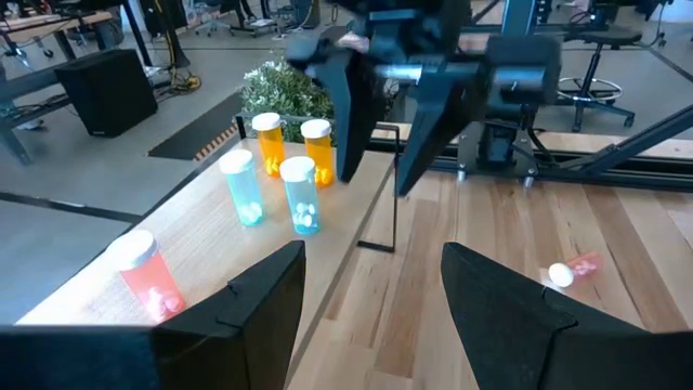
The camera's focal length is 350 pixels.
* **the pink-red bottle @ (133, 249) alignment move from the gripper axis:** Left by 0.13 m / down by 0.04 m.
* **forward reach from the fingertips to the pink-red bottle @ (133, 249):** 0.08 m.
